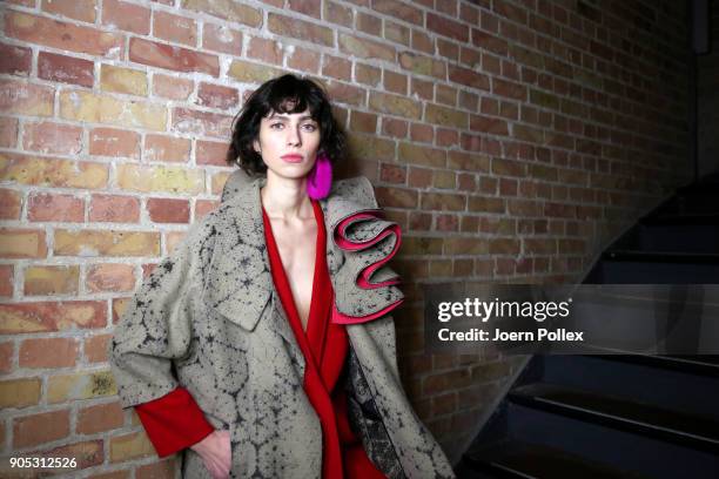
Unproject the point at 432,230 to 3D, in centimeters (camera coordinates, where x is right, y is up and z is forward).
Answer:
(30, 4, 214)

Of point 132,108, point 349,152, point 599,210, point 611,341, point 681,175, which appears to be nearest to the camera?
point 132,108

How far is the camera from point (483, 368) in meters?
2.40

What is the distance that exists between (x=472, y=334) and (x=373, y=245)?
1.10m

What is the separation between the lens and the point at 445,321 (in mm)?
2244

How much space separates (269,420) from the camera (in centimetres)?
126

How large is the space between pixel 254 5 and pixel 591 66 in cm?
204

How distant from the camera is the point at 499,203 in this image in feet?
7.92

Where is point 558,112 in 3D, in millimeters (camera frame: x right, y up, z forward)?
(1025, 656, 2688)

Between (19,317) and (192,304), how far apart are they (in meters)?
0.40

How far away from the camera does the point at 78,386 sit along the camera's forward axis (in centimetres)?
133

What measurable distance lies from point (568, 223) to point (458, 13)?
1.25 m

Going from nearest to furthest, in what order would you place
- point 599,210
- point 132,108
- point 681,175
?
point 132,108
point 599,210
point 681,175

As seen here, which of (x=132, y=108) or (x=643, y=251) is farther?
(x=643, y=251)

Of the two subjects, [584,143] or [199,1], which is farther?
[584,143]

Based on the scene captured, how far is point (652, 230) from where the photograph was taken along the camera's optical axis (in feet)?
10.3

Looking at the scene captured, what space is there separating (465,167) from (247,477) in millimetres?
1532

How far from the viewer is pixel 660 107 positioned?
3.37 metres

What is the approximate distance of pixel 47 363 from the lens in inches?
50.5

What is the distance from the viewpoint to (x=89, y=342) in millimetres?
1342

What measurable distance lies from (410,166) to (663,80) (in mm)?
2328

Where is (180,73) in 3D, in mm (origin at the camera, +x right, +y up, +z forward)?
(-503, 467, 1466)

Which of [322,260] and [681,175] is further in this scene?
[681,175]
